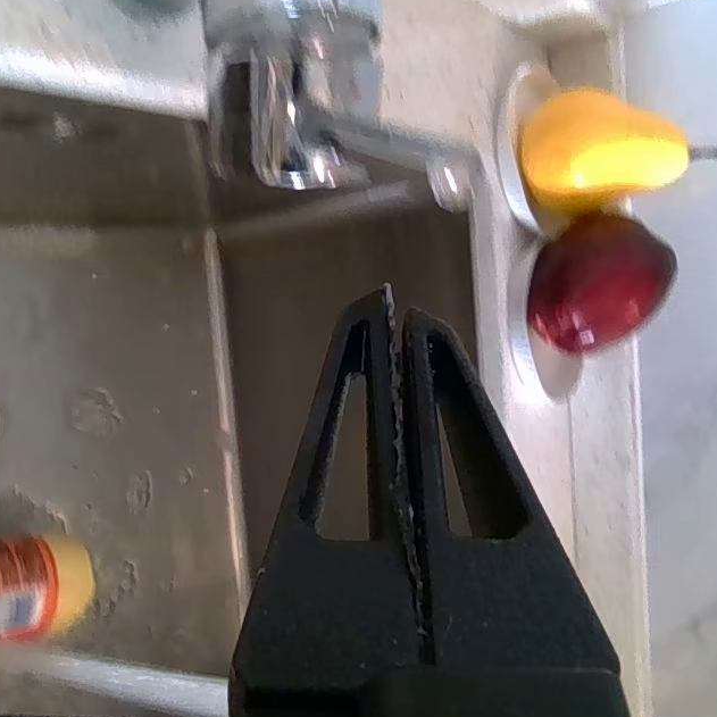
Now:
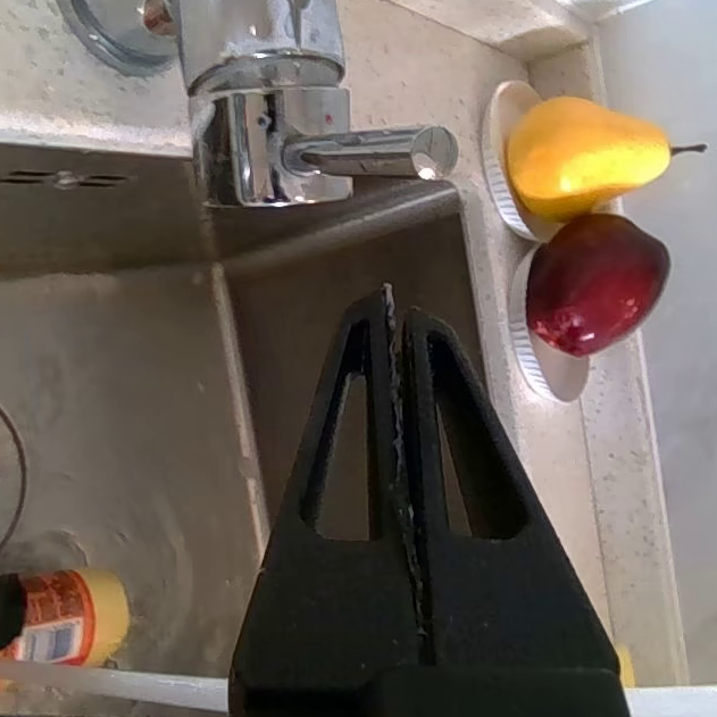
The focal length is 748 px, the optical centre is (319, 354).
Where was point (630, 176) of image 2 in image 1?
[645, 178]
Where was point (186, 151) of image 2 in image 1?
[199, 112]
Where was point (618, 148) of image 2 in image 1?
[636, 147]
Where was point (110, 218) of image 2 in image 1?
[105, 173]
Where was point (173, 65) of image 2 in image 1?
[191, 13]
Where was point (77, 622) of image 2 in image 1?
[40, 590]
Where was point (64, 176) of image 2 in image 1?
[61, 125]
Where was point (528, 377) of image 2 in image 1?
[522, 374]
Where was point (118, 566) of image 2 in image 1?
[84, 532]
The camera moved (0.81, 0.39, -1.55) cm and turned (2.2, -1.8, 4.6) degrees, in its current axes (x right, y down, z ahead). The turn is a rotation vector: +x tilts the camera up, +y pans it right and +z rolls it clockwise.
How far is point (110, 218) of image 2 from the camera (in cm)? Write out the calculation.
Match in image 1: (105, 173)
Lens distortion: small
Corrected for the turn = (105, 173) rotated by (-2.2, 1.8, -4.6) degrees = (119, 221)
Parallax in x = 119 - 110 = 9 px, too small to triangulate
Estimated depth ≈ 36.9 cm
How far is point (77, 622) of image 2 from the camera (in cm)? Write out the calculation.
Match in image 1: (40, 590)
Lens distortion: small
Corrected for the turn = (40, 590) rotated by (-2.2, 1.8, -4.6) degrees = (84, 640)
Parallax in y = 640 - 622 = 18 px
Pixels from centre = 640 - 354 = 286 px
Depth = (focal length × move down - pixels from centre × move ahead) / parallax = (748 × 0.39 - 286 × (-1.55)) / 18 = (291.72 - (-443.3)) / 18 = 735.02 / 18 = 40.8 cm
